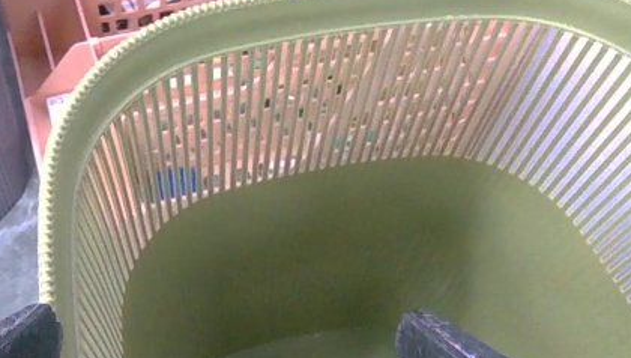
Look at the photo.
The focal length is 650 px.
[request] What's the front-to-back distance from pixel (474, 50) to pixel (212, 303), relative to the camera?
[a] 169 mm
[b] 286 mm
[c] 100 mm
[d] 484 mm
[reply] c
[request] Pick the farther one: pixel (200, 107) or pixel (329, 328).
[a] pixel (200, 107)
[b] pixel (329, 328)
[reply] b
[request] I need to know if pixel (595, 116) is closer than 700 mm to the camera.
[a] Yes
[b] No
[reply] a
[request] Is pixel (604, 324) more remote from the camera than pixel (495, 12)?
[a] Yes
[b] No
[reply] a
